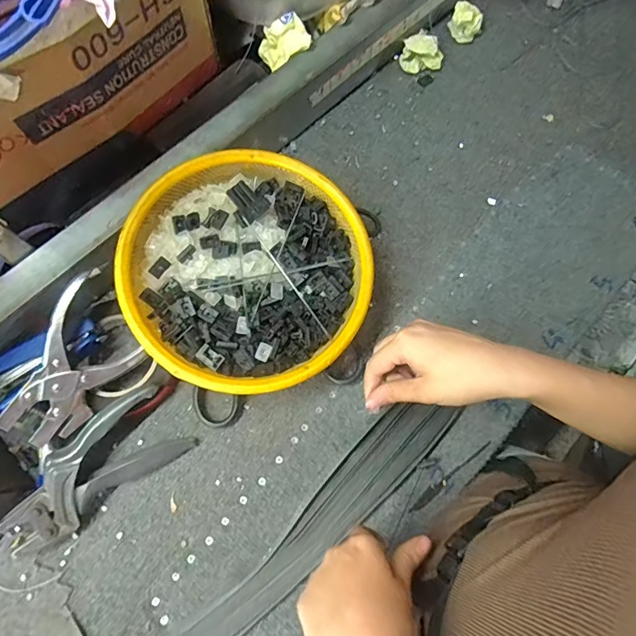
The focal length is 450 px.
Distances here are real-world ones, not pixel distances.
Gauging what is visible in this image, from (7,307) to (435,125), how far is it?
0.54 meters

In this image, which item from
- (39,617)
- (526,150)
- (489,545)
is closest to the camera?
(489,545)

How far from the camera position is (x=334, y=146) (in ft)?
1.88

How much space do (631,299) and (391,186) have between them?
59.28 inches

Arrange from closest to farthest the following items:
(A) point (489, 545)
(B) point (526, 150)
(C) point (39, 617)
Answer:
(A) point (489, 545) < (C) point (39, 617) < (B) point (526, 150)

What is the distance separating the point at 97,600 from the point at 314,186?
17.39 inches

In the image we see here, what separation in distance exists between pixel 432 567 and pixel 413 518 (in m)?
0.06

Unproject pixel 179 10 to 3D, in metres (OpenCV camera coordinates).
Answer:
(-0.138, -0.308, 0.432)

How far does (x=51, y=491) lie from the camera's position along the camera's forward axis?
16.50 inches

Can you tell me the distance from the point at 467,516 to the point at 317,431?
0.16 m

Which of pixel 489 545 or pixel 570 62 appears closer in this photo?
pixel 489 545

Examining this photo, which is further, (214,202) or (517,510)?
(214,202)

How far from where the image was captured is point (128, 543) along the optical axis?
444mm

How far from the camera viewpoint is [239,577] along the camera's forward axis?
437 mm

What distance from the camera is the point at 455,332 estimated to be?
373 millimetres

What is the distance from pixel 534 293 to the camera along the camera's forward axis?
52.0 cm

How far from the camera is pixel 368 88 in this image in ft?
1.97

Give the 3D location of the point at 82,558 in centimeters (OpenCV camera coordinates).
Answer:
(-22.0, 22.4, 44.1)

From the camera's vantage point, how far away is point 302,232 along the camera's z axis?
0.47 m

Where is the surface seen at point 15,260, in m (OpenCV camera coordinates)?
(-0.287, -0.056, 0.429)

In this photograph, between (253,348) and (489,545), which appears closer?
(489,545)

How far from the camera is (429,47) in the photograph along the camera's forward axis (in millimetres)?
585

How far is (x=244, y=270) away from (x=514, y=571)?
326 millimetres
